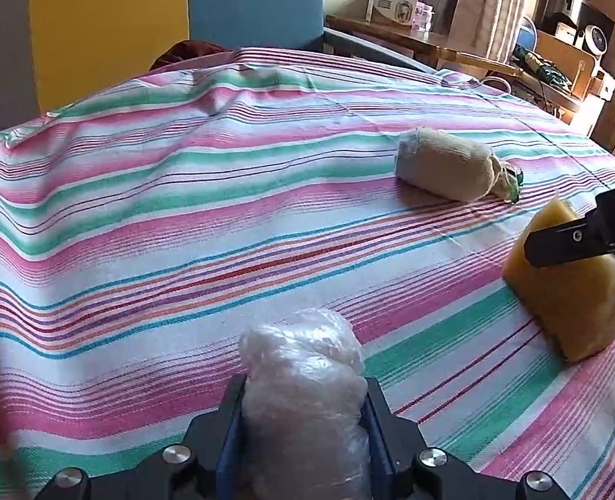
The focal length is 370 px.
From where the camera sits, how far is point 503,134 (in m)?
0.403

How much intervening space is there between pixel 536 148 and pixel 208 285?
450 mm

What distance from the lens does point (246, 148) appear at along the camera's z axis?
0.263 m

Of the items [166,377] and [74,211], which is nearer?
[166,377]

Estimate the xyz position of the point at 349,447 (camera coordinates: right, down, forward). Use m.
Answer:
(0.011, 0.051, 0.084)

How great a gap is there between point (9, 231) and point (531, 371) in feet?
0.928

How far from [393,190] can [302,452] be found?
0.198 metres

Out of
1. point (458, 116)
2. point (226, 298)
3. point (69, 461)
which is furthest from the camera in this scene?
point (458, 116)

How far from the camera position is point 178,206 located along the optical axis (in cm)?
19.8

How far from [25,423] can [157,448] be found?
0.157 ft

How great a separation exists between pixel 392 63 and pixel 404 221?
66.5 centimetres

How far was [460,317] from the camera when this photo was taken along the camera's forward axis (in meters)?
0.163

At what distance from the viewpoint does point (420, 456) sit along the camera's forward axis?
2.80 inches

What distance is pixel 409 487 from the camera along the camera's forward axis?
0.065 meters

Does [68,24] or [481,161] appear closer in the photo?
[481,161]

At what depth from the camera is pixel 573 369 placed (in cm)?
14.3

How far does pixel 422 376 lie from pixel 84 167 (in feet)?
0.826

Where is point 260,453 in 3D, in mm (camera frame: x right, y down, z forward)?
(-13, 56, 89)

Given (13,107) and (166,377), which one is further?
(13,107)

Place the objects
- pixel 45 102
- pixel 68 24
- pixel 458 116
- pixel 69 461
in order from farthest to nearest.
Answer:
1. pixel 45 102
2. pixel 68 24
3. pixel 458 116
4. pixel 69 461

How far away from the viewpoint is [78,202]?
19.4 centimetres

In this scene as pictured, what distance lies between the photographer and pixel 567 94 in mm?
1372

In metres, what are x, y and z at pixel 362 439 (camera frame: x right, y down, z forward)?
(0.015, 0.050, 0.087)
